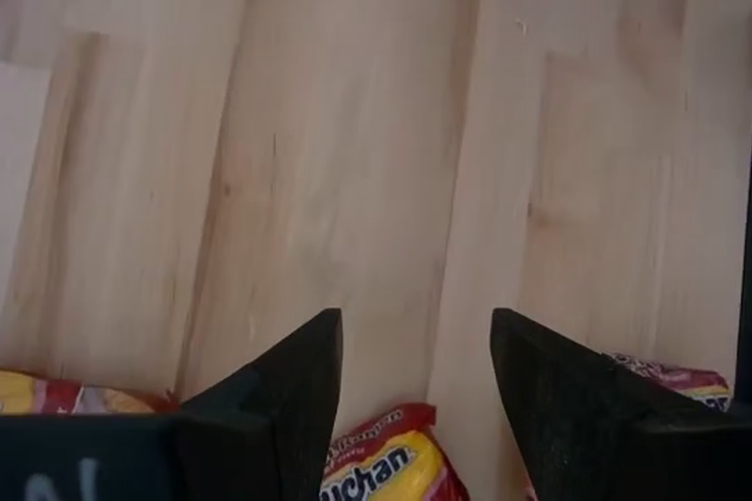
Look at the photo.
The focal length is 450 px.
1. Sideways direction to move the gripper toward the yellow packet at pixel (52, 394)?
left
2. Should the gripper move down or up in the image to line up with the red-and-yellow packet at pixel (386, 466)?
down
3. Along the gripper's pointing axis, does a displacement of 3.5cm bring the fingertips beyond the plane level with the red-and-yellow packet at pixel (386, 466)? (yes/no)
no
4. Which side of the red-and-yellow packet at pixel (386, 466) is the yellow packet at pixel (52, 394) on in the image, left or right?
left
5. Should the gripper move up or down in the image if it needs to get away from the yellow packet at pixel (52, 394)?
up
